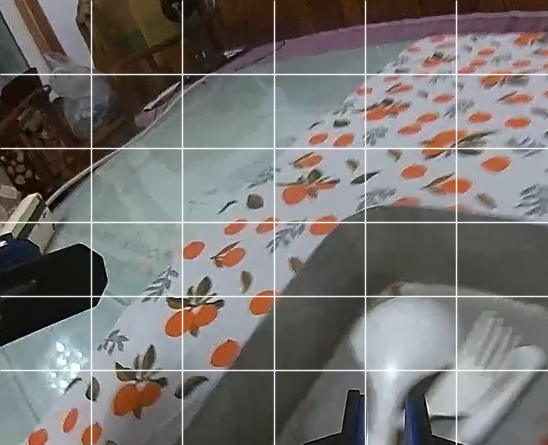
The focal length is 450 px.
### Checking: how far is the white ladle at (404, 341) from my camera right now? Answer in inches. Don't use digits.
Seven inches.

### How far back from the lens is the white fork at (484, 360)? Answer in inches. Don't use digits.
Seven inches.

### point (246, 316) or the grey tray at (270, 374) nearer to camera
The grey tray at (270, 374).

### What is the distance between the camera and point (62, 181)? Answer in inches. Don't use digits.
Fifty-three inches.

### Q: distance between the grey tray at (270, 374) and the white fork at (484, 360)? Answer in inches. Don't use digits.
Four inches.

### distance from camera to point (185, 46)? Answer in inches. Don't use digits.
Seventy-one inches.

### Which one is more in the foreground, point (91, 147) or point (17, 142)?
Point (17, 142).

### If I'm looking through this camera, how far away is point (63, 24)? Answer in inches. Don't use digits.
Seventy-five inches.

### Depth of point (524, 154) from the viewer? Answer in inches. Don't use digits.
Eleven inches.

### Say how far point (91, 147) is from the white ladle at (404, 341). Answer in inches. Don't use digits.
Seventy-one inches.

